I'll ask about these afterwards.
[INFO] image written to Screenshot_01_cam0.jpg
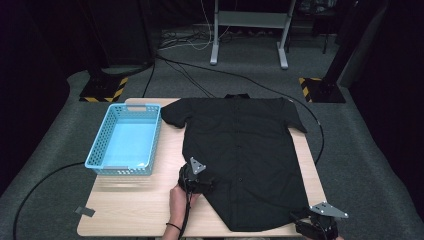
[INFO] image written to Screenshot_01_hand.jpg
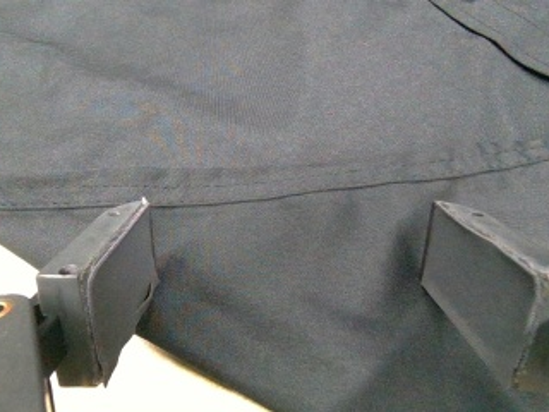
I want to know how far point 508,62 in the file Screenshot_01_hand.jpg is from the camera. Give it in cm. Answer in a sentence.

The camera depth at point 508,62 in the file Screenshot_01_hand.jpg is 15.2 cm.

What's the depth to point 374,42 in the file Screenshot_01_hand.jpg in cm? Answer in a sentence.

The range from the camera to point 374,42 in the file Screenshot_01_hand.jpg is 15.8 cm.

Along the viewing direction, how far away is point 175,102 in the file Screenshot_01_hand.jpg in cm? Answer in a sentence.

Point 175,102 in the file Screenshot_01_hand.jpg is at a depth of 14.2 cm.

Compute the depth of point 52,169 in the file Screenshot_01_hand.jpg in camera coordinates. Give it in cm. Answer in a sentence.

Relative to the camera, point 52,169 in the file Screenshot_01_hand.jpg sits at a depth of 13.0 cm.

